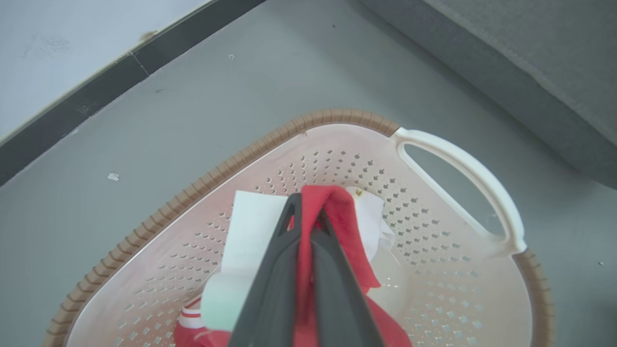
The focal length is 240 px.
[request] Camera-to-spot at pixel x=426, y=19 range?
[reply] Depth: 27.1 centimetres.
[request] The spot at pixel x=84, y=101 — depth?
[reply] That's 34.3 centimetres.
[request] Distance of the spot at pixel x=519, y=35 from the lens?
[reply] 21.8 centimetres or so.
[request] Using depth, how far is the spot at pixel x=183, y=30 from the spot at pixel x=118, y=116?
[reply] roughly 18.2 centimetres
